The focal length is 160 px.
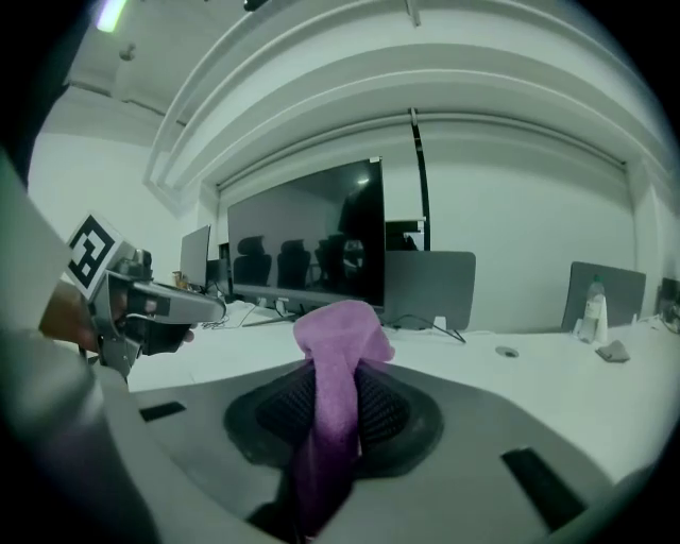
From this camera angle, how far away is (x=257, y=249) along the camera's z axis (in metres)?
0.507

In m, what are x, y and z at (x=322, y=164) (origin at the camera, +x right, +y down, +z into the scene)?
(-0.105, -0.666, 0.831)

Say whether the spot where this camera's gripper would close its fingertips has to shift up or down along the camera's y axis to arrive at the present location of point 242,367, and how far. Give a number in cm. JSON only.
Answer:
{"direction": "down", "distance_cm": 15.0}

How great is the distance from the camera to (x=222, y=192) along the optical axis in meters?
1.240

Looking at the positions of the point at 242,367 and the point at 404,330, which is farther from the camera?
the point at 404,330

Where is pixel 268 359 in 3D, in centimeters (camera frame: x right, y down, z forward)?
(-17.1, 19.7, 34.0)

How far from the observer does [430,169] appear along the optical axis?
24.61 inches

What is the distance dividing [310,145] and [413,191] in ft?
2.304

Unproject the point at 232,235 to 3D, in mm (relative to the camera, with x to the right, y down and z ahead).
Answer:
(-432, -167, 562)

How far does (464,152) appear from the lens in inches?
21.28

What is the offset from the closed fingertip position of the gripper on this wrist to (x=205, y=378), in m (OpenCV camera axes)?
(-0.272, 0.158, 0.134)

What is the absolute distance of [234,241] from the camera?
560 millimetres

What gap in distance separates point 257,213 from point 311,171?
0.575m

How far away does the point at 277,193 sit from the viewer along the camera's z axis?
438 mm

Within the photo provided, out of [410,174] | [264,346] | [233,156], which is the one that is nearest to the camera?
[264,346]

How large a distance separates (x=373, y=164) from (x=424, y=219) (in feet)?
1.511

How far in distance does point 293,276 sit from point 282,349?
20.3 cm

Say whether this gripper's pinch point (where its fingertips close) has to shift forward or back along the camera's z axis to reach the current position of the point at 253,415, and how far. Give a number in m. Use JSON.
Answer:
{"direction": "back", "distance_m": 0.066}

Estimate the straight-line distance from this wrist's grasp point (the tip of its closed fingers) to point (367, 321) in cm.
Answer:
3.4

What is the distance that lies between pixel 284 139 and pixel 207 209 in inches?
39.36

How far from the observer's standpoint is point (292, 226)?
16.98 inches

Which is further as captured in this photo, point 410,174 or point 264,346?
point 410,174

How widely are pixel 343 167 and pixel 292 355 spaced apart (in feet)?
1.570

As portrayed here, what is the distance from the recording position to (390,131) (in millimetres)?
664

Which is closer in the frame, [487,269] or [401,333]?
[401,333]

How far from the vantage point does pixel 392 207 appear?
0.725 metres

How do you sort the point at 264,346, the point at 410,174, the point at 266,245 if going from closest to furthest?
the point at 264,346 < the point at 266,245 < the point at 410,174
